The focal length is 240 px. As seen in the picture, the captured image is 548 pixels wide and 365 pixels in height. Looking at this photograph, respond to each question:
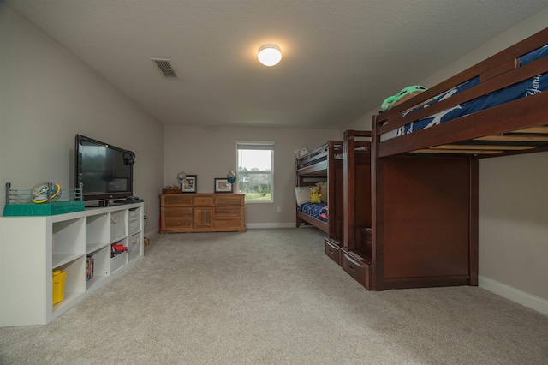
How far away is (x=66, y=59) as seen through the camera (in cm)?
224

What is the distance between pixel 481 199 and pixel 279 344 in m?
2.18

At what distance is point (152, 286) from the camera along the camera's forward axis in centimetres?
217

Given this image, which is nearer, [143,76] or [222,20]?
[222,20]

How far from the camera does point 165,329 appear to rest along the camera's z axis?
1505 millimetres

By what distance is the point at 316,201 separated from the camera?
175 inches

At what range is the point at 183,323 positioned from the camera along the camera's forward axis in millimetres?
1572

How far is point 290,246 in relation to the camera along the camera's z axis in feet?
11.9

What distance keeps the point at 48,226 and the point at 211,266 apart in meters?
1.51

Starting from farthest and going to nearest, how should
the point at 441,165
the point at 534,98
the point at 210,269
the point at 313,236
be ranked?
the point at 313,236, the point at 210,269, the point at 441,165, the point at 534,98

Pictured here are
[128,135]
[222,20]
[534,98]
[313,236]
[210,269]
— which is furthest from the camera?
[313,236]

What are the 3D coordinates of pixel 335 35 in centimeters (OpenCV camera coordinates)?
(51, -122, 201)

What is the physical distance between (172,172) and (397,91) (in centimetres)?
431

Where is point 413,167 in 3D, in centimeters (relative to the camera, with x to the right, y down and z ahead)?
(125, -13, 217)

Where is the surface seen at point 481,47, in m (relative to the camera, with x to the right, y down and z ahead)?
(1.86, -1.21, 2.17)

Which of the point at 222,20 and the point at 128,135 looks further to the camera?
the point at 128,135

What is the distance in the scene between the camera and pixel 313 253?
3268 millimetres

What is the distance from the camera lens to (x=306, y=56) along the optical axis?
7.72 ft

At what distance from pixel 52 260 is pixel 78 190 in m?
0.59

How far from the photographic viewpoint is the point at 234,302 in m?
1.87

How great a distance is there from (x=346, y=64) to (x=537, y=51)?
1.70 meters

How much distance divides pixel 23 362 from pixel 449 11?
332cm

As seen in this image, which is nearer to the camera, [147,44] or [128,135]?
[147,44]
